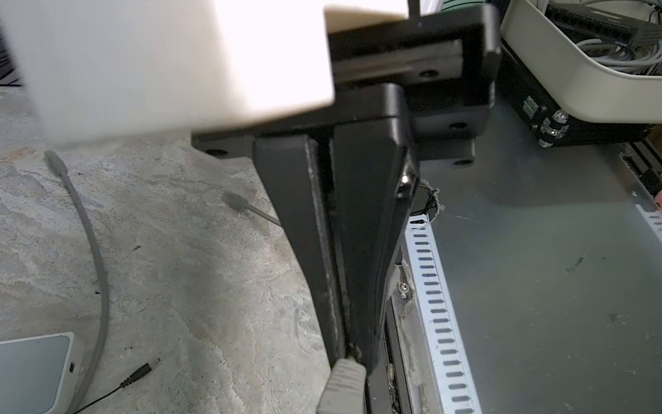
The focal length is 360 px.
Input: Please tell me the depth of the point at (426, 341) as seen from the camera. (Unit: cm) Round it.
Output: 37 cm
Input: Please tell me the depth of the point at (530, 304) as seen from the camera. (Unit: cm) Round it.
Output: 40 cm
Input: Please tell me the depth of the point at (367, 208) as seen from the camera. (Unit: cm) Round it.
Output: 11 cm
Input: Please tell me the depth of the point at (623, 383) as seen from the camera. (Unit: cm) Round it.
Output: 35 cm
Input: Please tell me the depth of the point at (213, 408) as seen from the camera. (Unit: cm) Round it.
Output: 33 cm
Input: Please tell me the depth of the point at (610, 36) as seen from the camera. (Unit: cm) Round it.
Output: 55 cm
